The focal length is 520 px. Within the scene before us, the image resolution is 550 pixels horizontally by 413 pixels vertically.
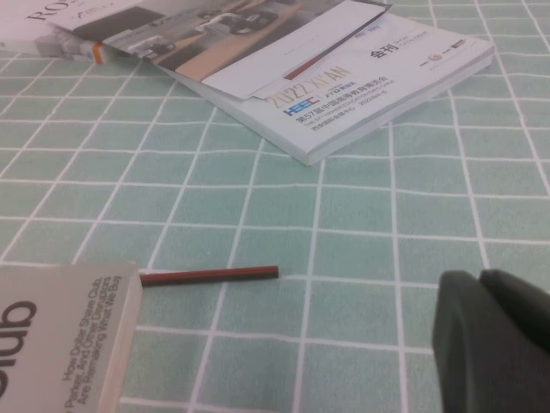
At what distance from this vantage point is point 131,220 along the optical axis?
34.3cm

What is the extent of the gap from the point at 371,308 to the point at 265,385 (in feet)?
0.226

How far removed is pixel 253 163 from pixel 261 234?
0.076 meters

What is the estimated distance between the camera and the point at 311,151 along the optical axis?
363 millimetres

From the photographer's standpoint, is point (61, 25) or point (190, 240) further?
point (61, 25)

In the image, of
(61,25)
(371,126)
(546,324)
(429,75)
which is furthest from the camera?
(61,25)

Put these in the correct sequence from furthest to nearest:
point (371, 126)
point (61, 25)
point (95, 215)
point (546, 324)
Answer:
1. point (61, 25)
2. point (371, 126)
3. point (95, 215)
4. point (546, 324)

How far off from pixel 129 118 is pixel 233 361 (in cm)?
26.2

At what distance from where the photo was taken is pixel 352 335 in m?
0.261

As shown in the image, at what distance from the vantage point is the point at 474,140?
37.3 cm

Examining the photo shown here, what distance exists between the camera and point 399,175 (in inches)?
13.85

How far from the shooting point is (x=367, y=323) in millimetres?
265

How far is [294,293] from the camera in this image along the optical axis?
28.4cm

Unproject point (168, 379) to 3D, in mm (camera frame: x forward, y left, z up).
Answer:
(253, 49, -81)

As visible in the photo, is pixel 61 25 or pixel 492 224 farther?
pixel 61 25

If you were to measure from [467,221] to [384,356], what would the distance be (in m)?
0.109

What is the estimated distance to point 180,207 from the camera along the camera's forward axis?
0.348m

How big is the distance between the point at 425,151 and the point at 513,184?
0.205 ft

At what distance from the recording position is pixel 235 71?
44.9 cm

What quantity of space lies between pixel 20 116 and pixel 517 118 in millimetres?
409

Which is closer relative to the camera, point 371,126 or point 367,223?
point 367,223

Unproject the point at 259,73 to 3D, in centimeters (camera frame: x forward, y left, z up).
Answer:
(44.5, 0.8, 11.9)

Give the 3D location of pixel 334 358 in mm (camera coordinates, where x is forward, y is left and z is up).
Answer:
(252, -32, -71)
